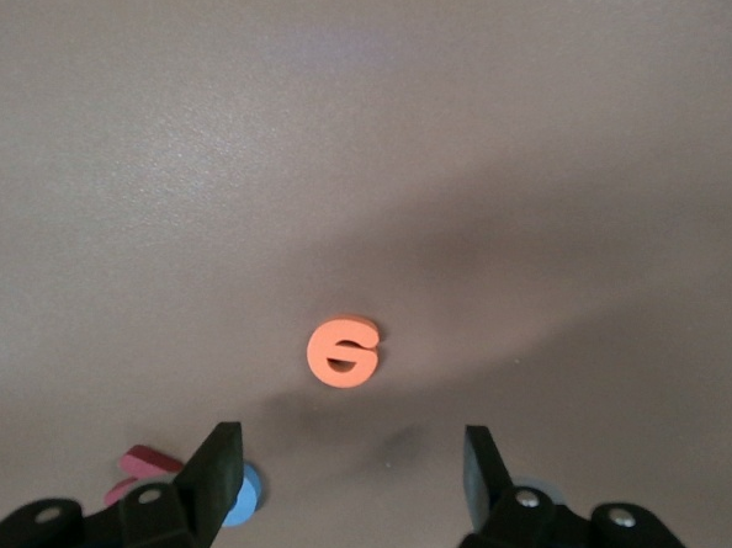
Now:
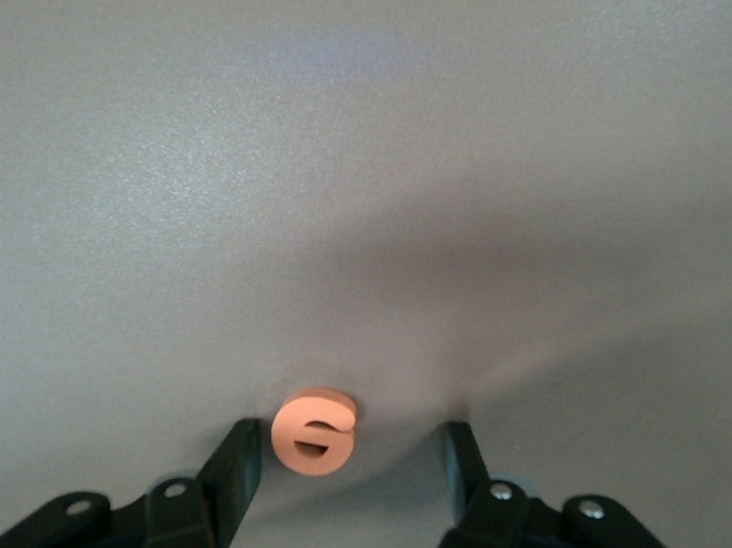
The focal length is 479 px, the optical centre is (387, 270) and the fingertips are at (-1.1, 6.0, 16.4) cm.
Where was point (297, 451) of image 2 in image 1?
[329, 367]
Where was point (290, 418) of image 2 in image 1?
[322, 338]
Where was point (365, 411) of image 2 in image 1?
[387, 333]
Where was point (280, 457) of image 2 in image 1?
[315, 372]
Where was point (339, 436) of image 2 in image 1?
[365, 352]
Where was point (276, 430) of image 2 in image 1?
[311, 349]
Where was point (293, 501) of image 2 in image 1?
[327, 412]
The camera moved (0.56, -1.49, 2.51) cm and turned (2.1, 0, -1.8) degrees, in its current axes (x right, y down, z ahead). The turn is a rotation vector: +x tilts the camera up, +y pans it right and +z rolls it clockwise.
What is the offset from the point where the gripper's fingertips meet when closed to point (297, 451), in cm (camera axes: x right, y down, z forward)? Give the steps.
In image 1: (329, 367)
Lens distortion: small
Without the rotation = (329, 367) rotated by (-2.1, 0, 1.8) degrees = (325, 384)
Parallax in y = 384 − 451 = -67 px
Pixels from centre = 384 − 270 = 114 px
Depth = (focal length × move down − pixels from centre × move ahead) ÷ parallax = (479 × (-1.49) − 114 × 2.51) ÷ (-67) = (-713.71 − 286.14) ÷ (-67) = -999.85 ÷ (-67) = 14.9 cm
Right of the camera = (x − centre x) × depth ÷ focal length = (297 − 387) × 14.9 ÷ 479 = -2.8 cm
Down from the camera = (y − centre y) × depth ÷ focal length = (451 − 270) × 14.9 ÷ 479 = 5.6 cm
Offset = (right, down, depth) − fingertips = (-2.8, 5.6, 14.9) − (-1.1, 6.0, 16.4) = (-1.7, -0.4, -1.5) cm
Would closing now pinch that exact spot? yes
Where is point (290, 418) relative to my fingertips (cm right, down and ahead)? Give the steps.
In image 1: (322, 338)
Lens distortion: small
Without the rotation = (322, 338) rotated by (-2.1, 0, 1.8) degrees = (319, 354)
Parallax in y = 354 − 418 = -64 px
Pixels from centre = 354 − 270 = 84 px
Depth = (focal length × move down − pixels from centre × move ahead) ÷ parallax = (479 × (-1.49) − 84 × 2.51) ÷ (-64) = (-713.71 − 210.84) ÷ (-64) = -924.55 ÷ (-64) = 14.4 cm
Right of the camera = (x − centre x) × depth ÷ focal length = (290 − 387) × 14.4 ÷ 479 = -2.9 cm
Down from the camera = (y − centre y) × depth ÷ focal length = (418 − 270) × 14.4 ÷ 479 = 4.4 cm
Offset = (right, down, depth) − fingertips = (-2.9, 4.4, 14.4) − (-1.1, 6.0, 16.4) = (-1.8, -1.6, -2.0) cm
Would closing now pinch that exact spot? maybe
